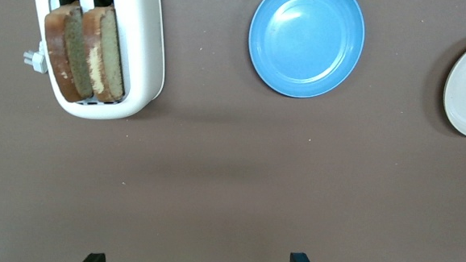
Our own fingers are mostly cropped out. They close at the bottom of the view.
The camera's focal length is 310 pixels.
Question: Give the horizontal offset in the image from the fingertips to the bread slice near (63,22). Use inches. Use signs: + is right.
Answer: -6.1

Question: how far ahead along the gripper direction is the bread slice near (63,22)
Use inches.
Answer: 7.0

Question: Quick one: in the hand's frame, is the bread slice near (63,22) up or down from the tool line, and how far in inches? Use signs: + is down.
Answer: -6.8

